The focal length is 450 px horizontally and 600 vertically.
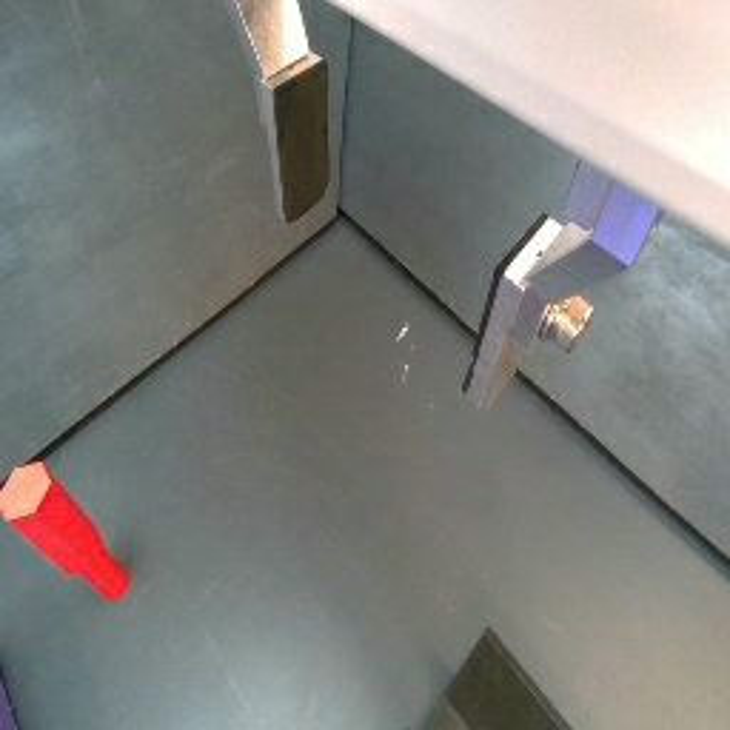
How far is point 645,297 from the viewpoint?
0.30 metres

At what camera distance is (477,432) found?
33.4 cm

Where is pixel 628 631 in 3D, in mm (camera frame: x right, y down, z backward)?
(166, 120, -269)

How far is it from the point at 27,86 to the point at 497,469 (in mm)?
383

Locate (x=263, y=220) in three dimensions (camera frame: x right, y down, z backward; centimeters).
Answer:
(-8.2, -9.8, -39.6)

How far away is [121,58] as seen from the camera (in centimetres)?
33.1

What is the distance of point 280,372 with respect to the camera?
1.175 ft

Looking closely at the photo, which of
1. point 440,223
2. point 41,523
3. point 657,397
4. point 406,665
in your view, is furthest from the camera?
point 440,223

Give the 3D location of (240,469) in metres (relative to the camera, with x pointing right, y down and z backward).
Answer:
(-0.082, 0.054, -0.318)

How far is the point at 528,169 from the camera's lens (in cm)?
33.4

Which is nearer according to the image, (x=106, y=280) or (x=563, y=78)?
(x=563, y=78)

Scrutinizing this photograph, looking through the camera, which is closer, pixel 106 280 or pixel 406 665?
pixel 406 665

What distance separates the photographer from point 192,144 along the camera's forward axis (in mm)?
360

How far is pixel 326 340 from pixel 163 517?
0.16 meters

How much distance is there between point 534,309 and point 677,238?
0.24 m

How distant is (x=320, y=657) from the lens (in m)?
0.26

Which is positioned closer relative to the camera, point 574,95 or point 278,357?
point 574,95

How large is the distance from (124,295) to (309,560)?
0.20 meters

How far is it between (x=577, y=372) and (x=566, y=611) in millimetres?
128

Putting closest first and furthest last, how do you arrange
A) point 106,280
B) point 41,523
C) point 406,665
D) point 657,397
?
point 41,523, point 406,665, point 657,397, point 106,280

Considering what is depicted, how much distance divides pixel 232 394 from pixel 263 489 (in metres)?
0.07

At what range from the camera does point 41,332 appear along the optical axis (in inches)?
12.25

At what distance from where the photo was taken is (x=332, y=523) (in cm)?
30.0
